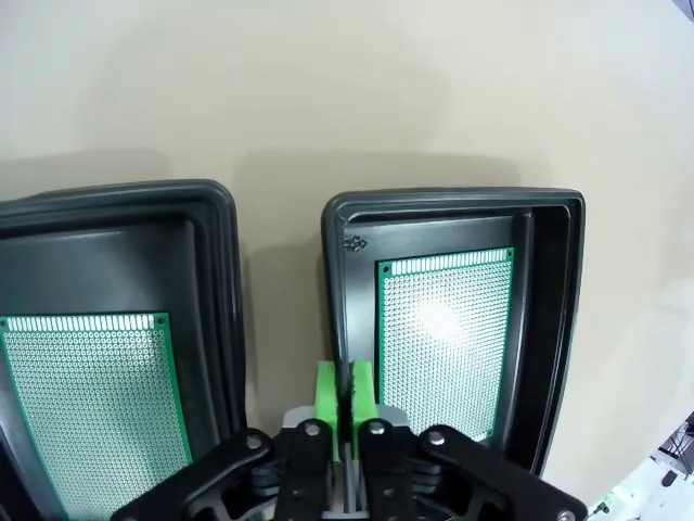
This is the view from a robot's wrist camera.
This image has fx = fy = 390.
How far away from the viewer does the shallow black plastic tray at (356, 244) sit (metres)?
0.153 metres.
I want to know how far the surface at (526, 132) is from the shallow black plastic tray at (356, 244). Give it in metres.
0.118 metres.
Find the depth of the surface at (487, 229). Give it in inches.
6.7 inches.
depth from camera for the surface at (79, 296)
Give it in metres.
0.127 metres.
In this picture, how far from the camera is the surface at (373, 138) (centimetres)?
15.9 centimetres.
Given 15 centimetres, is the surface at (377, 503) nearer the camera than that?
Yes.
